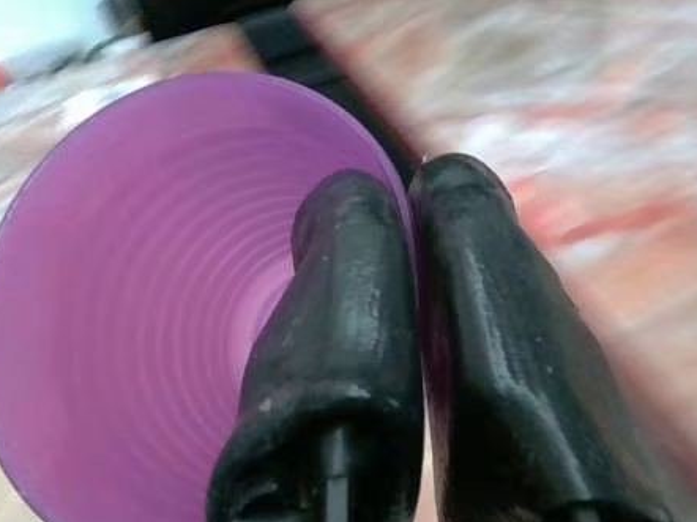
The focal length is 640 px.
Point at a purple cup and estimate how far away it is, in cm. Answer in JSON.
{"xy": [139, 265], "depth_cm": 12.9}
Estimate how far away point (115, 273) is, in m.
0.12
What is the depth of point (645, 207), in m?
0.31
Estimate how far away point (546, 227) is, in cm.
30.8
